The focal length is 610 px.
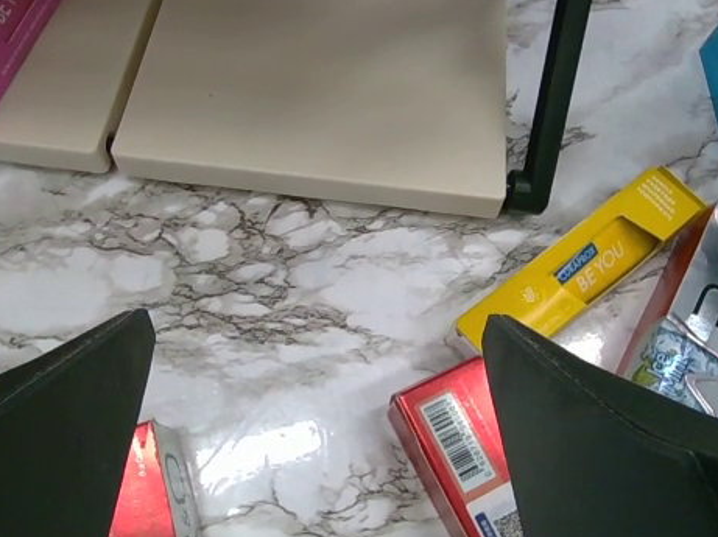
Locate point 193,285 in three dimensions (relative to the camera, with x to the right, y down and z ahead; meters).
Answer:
(-0.095, 0.010, 0.349)

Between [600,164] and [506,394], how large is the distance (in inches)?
12.05

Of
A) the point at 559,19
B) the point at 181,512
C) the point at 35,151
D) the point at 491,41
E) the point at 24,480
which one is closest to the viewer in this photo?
the point at 24,480

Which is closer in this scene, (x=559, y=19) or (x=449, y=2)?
(x=559, y=19)

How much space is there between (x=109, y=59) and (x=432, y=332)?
259 millimetres

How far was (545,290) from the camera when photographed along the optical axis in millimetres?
322

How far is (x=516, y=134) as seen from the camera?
0.400 meters

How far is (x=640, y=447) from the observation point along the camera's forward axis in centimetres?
7.3

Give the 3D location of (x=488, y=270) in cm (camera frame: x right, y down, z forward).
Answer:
(7.6, 0.1, 36.3)

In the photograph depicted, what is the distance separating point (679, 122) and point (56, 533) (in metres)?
0.432

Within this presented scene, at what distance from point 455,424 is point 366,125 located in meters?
0.179

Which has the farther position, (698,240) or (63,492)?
(698,240)

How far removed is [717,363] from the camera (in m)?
0.307

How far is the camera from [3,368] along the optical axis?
32.6 centimetres

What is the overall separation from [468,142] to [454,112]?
0.023 m

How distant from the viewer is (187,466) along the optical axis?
12.34 inches

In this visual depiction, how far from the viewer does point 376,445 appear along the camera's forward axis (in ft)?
1.059

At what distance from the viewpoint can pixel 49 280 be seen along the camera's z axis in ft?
1.132

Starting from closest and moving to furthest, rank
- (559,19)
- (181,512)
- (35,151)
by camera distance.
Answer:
(181,512) → (559,19) → (35,151)

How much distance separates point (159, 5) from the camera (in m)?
0.399

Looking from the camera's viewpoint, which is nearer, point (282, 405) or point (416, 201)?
point (282, 405)

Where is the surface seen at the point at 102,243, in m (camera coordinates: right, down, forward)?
(-0.152, -0.015, 0.355)
